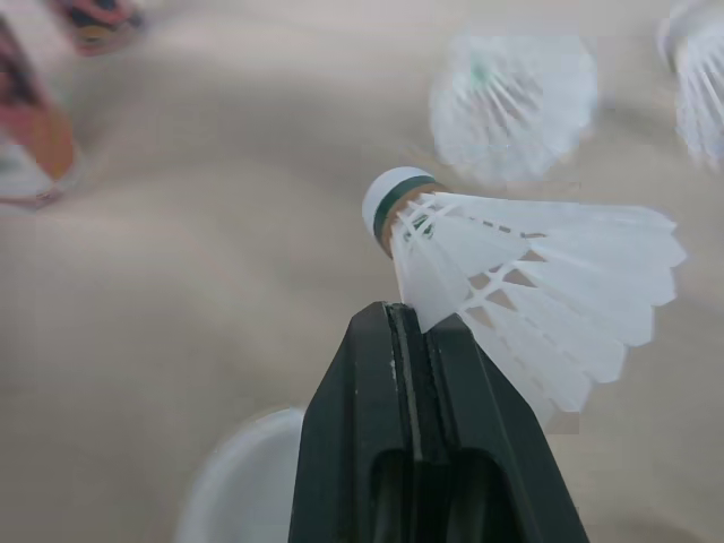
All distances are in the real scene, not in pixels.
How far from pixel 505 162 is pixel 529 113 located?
21mm

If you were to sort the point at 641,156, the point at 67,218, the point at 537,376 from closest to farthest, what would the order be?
1. the point at 537,376
2. the point at 641,156
3. the point at 67,218

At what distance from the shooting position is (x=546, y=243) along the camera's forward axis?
0.104m

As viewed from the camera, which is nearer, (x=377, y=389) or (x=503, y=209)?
(x=377, y=389)

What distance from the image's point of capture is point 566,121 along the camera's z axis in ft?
0.583

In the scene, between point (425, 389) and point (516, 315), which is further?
point (516, 315)

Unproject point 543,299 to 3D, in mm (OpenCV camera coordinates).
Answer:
(41, 6, 100)

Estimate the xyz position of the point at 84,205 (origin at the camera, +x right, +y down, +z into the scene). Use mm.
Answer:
(-147, -36, 232)

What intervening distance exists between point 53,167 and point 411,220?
0.241m

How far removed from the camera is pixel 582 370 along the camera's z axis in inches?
3.80

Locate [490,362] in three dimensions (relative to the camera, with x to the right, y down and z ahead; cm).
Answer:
(2.0, 1.4, 6.9)

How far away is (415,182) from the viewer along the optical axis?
0.113m

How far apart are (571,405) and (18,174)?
0.945 feet

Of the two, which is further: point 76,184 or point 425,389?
point 76,184

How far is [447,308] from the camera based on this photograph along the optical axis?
0.081 m

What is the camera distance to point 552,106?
0.177 metres

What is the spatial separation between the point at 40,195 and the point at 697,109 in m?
0.316

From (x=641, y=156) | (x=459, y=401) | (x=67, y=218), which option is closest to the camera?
(x=459, y=401)

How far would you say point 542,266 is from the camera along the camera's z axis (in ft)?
0.336

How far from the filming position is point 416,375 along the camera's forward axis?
0.220 ft

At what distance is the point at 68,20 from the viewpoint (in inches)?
13.56

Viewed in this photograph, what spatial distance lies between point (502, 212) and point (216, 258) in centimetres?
12.6

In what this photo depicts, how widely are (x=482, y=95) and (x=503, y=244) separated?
0.103 metres
